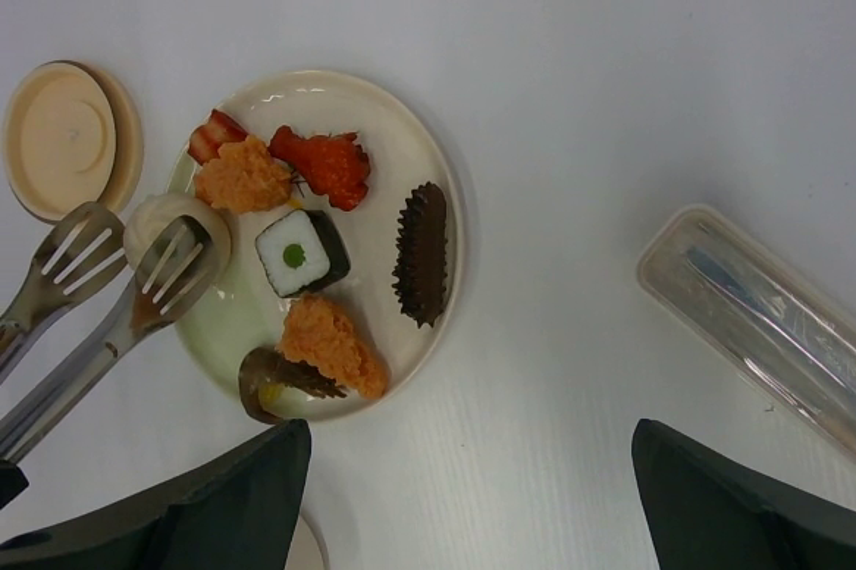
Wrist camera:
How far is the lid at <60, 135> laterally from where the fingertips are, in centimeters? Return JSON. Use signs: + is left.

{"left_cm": 28.5}

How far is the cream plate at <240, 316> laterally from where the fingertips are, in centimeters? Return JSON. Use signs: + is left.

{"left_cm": 14.8}

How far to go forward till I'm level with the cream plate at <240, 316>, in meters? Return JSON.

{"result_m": 0.176}

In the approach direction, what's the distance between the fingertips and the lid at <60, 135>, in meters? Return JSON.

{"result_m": 0.292}

